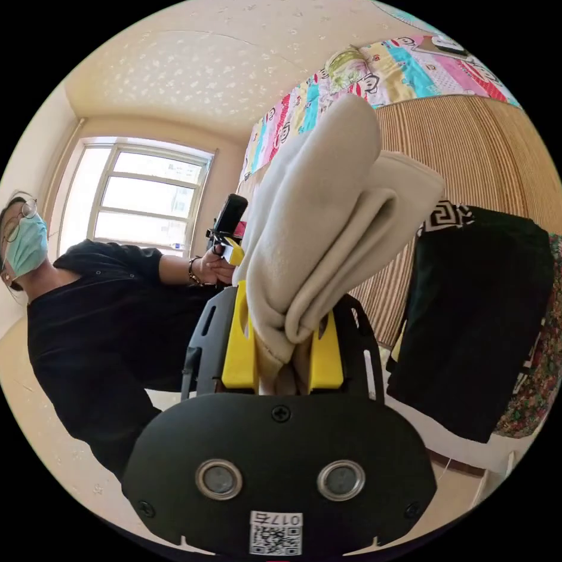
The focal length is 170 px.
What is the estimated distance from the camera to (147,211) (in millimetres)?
2018

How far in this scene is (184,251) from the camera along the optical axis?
2492 millimetres

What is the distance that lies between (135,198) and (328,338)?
10.507 feet

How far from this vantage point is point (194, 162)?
2.22m

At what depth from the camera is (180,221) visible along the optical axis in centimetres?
234.0

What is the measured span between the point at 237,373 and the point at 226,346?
0.01 m

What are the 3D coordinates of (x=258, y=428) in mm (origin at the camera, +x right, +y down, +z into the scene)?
(-7, 45, 39)

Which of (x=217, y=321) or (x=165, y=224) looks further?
(x=165, y=224)

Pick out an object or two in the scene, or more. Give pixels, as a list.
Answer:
- patchwork sheet (388, 64)
- black garment (478, 326)
- window (143, 195)

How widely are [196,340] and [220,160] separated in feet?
9.84

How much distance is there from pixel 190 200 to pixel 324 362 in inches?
121.11

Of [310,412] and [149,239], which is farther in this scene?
[149,239]

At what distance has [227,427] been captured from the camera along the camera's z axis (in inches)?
1.53

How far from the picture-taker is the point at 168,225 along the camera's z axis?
2259 millimetres

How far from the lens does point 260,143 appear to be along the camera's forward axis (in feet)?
5.17

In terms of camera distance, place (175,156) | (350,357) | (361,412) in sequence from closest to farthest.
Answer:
(361,412), (350,357), (175,156)

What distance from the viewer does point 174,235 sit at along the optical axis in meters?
2.35

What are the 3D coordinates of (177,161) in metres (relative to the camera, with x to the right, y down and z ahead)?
(-1.721, -2.007, 2.073)
